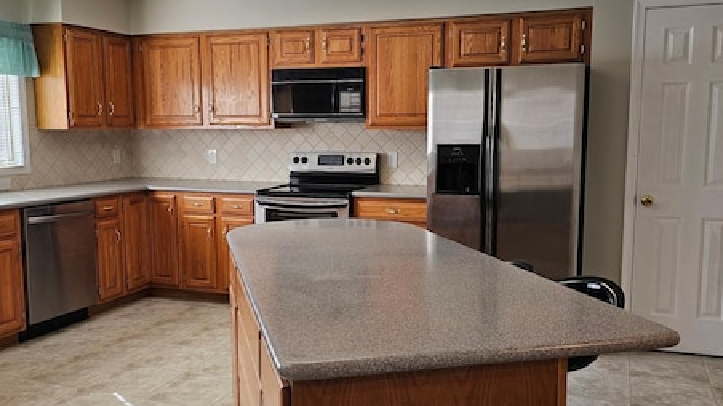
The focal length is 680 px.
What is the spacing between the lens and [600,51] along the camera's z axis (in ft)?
13.4

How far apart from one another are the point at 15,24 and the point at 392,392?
436 cm

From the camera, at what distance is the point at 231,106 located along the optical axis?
531cm

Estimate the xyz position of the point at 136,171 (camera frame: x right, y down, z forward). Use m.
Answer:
(-1.99, -0.28, 6.01)

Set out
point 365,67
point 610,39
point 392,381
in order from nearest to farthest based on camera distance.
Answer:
1. point 392,381
2. point 610,39
3. point 365,67

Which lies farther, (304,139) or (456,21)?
(304,139)

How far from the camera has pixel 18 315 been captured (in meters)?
4.18

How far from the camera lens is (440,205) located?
13.9 feet

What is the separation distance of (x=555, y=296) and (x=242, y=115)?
3818 millimetres

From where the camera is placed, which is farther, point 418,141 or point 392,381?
point 418,141

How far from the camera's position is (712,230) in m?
3.95

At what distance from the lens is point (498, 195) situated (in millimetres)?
4104

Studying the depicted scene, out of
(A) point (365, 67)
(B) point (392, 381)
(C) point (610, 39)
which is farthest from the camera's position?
(A) point (365, 67)

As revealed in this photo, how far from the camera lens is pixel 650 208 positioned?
4.04 meters

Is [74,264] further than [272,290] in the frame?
Yes

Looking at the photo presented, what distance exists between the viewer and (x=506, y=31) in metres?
4.53

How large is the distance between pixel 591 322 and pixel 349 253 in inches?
41.0

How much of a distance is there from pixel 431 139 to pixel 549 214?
0.84 meters

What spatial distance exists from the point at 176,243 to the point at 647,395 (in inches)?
137

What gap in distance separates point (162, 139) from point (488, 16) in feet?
9.74

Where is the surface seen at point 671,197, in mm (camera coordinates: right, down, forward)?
(1789, -31, 4000)

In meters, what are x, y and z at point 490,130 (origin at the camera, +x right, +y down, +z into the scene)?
(0.76, -0.43, 4.08)

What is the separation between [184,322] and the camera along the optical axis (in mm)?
4766
